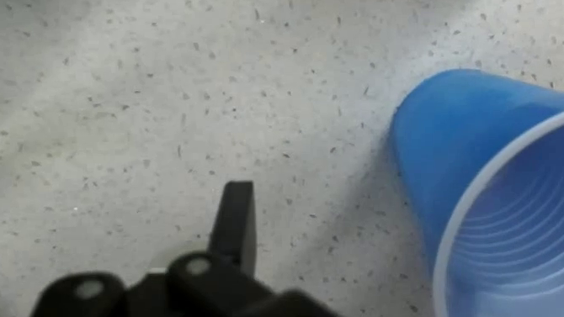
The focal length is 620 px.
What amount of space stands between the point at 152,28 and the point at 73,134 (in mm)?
55

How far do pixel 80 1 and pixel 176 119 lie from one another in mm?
58

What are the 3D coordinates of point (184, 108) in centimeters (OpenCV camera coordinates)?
(-4.0, -2.0, 25.2)

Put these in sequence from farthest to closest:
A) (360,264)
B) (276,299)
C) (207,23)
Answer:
(360,264) > (207,23) > (276,299)

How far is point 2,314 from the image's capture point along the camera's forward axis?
0.28m

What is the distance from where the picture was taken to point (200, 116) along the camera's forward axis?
0.833 feet

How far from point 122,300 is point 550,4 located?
21.4cm

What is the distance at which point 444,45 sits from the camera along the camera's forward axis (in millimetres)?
251

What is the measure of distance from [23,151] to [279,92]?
0.349 ft

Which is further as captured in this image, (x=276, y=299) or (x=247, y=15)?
(x=247, y=15)

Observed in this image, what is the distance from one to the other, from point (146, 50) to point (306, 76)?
65mm

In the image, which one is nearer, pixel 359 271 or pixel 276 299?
pixel 276 299

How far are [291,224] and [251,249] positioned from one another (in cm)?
13.0

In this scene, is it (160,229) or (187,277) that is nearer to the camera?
(187,277)

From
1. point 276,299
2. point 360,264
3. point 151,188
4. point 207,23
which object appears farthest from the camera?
point 360,264

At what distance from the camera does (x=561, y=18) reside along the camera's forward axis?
0.823ft

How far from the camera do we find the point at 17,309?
10.98 inches

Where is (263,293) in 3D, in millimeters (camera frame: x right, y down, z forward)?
(-3, 23, 107)

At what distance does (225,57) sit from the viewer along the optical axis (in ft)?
0.81

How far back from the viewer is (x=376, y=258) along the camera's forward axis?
28.5 cm

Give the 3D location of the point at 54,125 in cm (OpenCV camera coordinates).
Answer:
(-9.1, -1.3, 25.1)

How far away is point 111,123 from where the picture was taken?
252 mm

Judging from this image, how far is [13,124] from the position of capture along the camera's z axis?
249 millimetres
